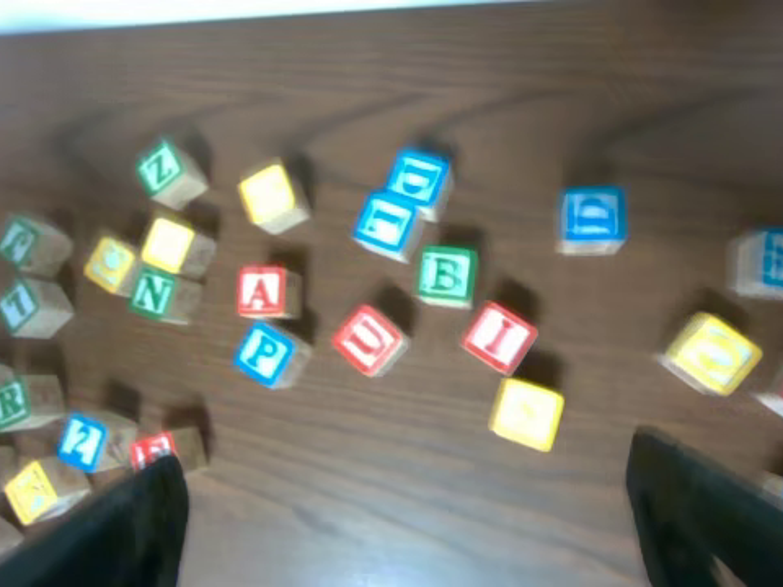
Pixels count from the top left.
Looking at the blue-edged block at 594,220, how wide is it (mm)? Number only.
34
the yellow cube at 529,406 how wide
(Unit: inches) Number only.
1.3
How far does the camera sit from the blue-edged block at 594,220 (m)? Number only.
0.285
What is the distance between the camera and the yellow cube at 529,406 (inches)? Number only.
10.9
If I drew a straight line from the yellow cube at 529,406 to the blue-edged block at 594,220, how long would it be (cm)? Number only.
10.6
